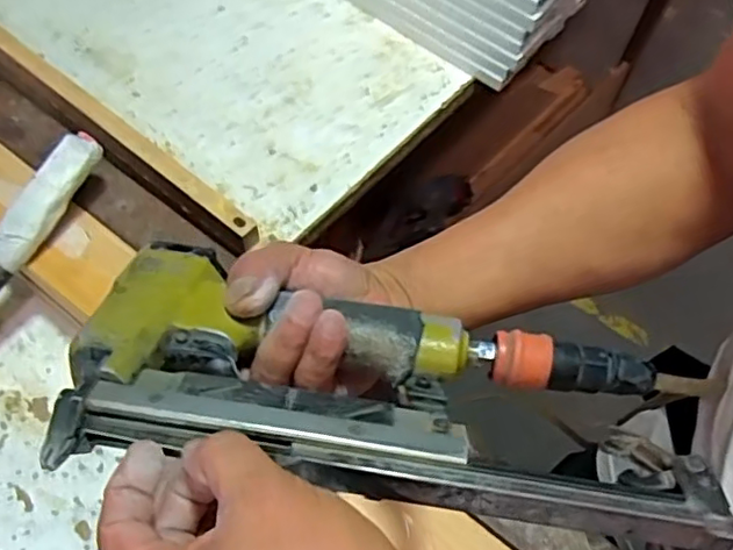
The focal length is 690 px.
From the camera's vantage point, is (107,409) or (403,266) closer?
(107,409)

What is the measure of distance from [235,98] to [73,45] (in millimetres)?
170

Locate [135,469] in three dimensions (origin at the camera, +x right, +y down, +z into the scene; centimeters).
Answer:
(-8.7, 7.3, 24.8)

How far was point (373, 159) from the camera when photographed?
0.65 meters

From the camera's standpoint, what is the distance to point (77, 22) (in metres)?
0.72

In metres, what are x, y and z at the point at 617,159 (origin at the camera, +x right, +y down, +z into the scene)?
(0.133, -0.058, 0.386)

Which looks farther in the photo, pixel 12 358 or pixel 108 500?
pixel 12 358

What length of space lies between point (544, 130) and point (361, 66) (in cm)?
81.2

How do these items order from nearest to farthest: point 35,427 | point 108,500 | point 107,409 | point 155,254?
point 108,500
point 107,409
point 155,254
point 35,427

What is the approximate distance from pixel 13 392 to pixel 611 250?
0.42m

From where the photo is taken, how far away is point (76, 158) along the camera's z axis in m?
0.49

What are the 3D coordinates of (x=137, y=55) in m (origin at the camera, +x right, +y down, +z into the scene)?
(-0.222, -0.205, 0.697)

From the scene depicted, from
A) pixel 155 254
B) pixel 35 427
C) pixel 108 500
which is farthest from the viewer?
pixel 35 427

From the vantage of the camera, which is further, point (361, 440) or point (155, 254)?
point (155, 254)

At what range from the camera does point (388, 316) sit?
0.34m

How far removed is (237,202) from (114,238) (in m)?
0.13

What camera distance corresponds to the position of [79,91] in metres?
0.65

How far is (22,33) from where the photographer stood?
27.40 inches

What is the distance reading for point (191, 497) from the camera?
0.26m

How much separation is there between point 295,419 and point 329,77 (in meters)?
0.49

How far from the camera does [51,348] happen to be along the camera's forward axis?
523mm

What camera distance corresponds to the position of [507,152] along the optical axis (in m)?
1.42

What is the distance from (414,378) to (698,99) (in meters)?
0.21
